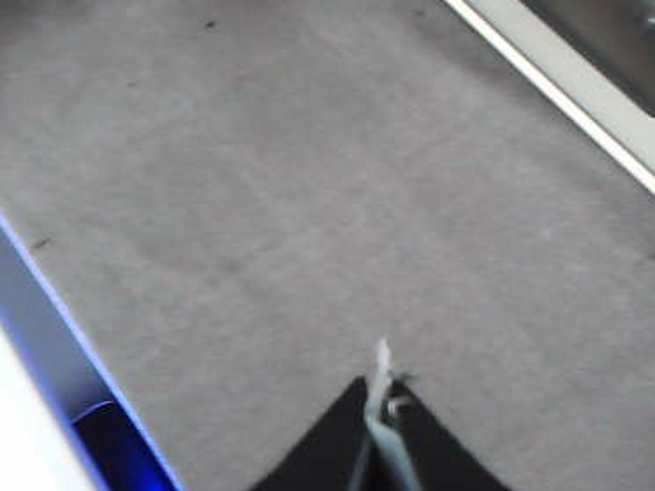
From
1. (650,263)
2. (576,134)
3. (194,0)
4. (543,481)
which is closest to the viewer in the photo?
(543,481)

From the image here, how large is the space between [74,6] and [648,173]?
0.336 meters

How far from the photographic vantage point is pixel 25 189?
439 millimetres

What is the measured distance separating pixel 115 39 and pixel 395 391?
39.7 centimetres

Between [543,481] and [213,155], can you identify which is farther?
[213,155]

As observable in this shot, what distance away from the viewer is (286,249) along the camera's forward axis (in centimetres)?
41.6

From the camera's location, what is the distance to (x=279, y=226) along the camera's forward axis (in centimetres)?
42.0

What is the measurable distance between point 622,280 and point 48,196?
304 millimetres

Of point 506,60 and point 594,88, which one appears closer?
point 594,88

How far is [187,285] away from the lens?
41.3 cm

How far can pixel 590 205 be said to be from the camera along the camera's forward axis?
409 millimetres

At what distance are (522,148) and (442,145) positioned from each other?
0.141 feet

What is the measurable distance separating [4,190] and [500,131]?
26.9 centimetres

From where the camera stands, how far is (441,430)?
0.353 feet

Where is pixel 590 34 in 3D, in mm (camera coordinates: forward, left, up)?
(340, -115, 92)

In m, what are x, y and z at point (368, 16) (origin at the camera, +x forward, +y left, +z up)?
(0.460, -0.024, 0.133)

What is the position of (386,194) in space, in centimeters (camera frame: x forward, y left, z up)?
(42.2, -3.1, 2.7)

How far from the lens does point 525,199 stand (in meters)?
0.414

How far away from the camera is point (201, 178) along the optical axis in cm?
43.3

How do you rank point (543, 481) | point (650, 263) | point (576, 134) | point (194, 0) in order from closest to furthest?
point (543, 481) < point (650, 263) < point (576, 134) < point (194, 0)

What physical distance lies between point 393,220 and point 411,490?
1.073 feet

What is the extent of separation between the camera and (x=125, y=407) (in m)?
0.395

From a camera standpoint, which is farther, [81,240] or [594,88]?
[81,240]
